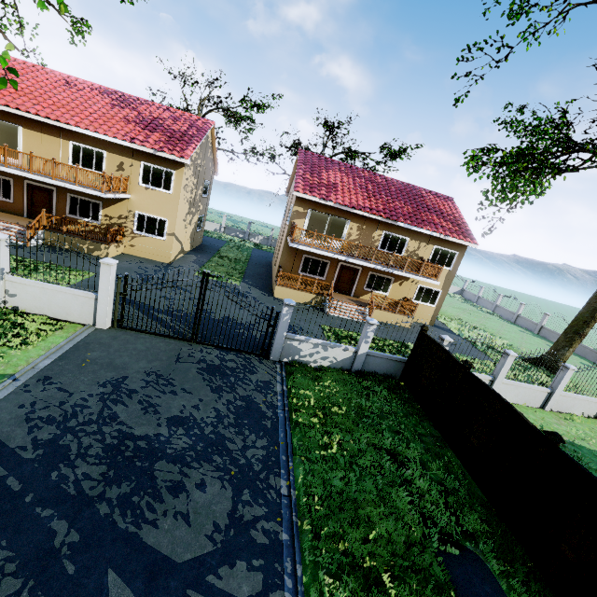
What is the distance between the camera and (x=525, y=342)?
25609 mm

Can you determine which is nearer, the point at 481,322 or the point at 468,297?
the point at 481,322

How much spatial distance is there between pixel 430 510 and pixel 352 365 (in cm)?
588

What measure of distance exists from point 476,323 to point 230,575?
29083mm

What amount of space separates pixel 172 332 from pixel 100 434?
213 inches

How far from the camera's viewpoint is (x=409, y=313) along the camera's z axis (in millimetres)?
20969

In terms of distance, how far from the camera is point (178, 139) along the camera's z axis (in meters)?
18.9

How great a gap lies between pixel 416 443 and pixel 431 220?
16834 millimetres

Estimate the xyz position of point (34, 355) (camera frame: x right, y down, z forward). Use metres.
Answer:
(-7.52, 1.64, 8.52)

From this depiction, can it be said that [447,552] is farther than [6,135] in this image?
No

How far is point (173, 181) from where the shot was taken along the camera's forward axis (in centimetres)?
1870

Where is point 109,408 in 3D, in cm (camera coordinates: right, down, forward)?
(-469, 272, 741)

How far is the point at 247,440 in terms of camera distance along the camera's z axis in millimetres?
7613

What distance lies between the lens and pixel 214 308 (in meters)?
15.1

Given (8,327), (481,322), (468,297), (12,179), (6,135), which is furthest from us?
(468,297)

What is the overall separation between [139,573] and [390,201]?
22.1 m

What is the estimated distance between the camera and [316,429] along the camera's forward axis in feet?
28.3

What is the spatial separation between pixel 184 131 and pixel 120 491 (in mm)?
20855

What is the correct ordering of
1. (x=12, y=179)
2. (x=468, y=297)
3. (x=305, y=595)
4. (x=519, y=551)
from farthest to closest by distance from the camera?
(x=468, y=297)
(x=12, y=179)
(x=519, y=551)
(x=305, y=595)

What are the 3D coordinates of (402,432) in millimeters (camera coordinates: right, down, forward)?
(3256, 4190, 9344)

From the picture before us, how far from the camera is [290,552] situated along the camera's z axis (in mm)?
5461

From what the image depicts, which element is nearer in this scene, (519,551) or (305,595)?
(305,595)

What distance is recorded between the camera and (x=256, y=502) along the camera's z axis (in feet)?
20.2
